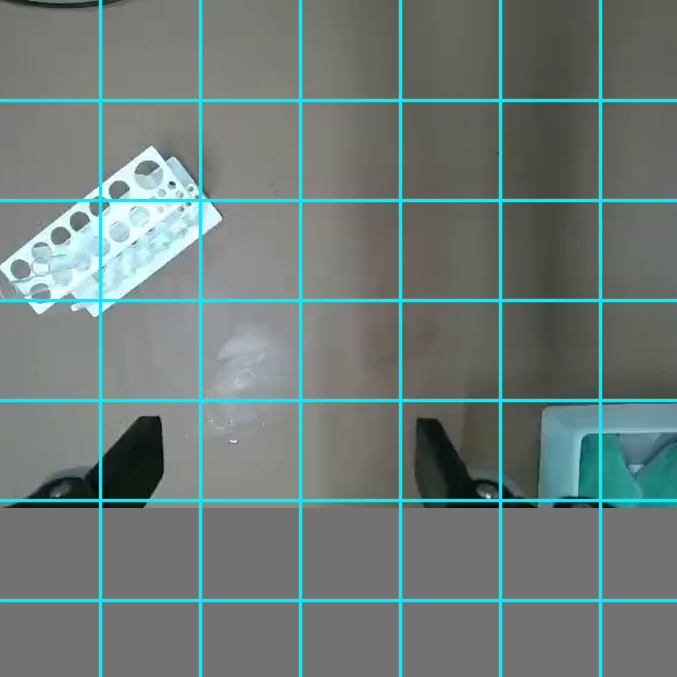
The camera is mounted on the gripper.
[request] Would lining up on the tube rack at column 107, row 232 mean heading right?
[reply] no
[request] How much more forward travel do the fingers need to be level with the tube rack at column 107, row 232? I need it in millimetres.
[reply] 339 mm
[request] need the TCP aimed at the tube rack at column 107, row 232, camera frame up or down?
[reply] up
